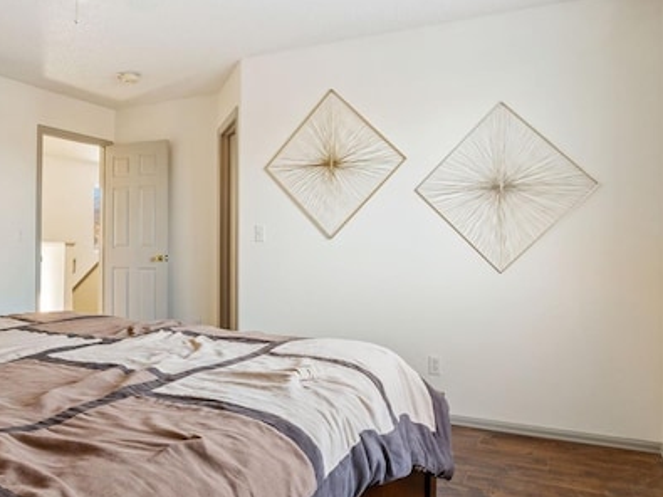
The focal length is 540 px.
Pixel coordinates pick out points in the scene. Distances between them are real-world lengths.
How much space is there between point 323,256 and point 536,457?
1.71 metres

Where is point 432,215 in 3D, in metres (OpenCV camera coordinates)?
(0.61, -0.20, 3.37)

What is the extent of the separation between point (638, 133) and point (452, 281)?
1.26 m

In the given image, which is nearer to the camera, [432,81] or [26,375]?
[26,375]

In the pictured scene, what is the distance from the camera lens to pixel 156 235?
484 centimetres

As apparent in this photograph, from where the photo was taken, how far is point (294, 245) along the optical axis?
12.2ft

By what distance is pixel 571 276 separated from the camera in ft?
10.2

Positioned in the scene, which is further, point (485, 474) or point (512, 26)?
point (512, 26)

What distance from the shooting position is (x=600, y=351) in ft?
10.0

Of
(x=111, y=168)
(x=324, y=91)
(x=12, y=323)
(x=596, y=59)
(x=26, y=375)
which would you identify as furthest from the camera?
(x=111, y=168)

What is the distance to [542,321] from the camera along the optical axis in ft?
10.4

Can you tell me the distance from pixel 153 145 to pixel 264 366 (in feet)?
12.5

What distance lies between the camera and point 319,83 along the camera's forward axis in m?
3.66

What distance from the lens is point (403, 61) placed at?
11.3 feet

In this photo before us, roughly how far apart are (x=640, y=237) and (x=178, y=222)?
11.8 feet

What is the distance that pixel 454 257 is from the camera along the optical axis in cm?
333

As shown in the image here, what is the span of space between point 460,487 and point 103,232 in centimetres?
404

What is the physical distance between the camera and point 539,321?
317 cm

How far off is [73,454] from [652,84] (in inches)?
126

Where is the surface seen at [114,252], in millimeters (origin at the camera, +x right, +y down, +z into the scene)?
(-2084, 39, 4992)

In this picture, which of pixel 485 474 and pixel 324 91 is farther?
pixel 324 91

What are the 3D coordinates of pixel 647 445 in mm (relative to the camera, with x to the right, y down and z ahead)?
(1633, 1026, 2939)

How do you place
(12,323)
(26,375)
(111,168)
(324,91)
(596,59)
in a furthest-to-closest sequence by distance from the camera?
(111,168), (324,91), (596,59), (12,323), (26,375)
